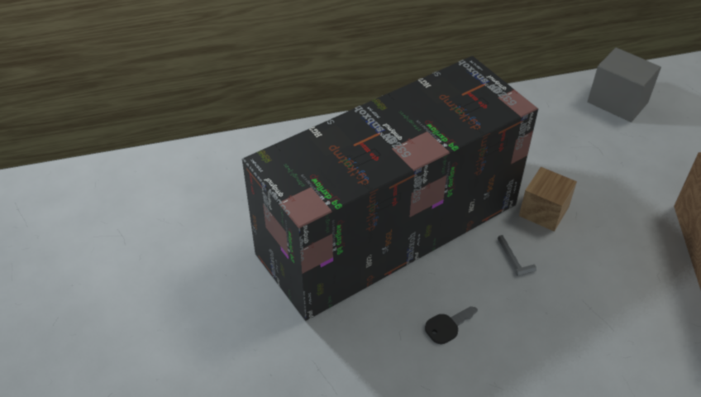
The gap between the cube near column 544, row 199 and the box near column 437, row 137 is 7 millimetres.
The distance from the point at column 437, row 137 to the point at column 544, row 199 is 121 millimetres.
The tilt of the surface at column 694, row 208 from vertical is 0 deg.
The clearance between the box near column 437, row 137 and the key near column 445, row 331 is 50 millimetres.
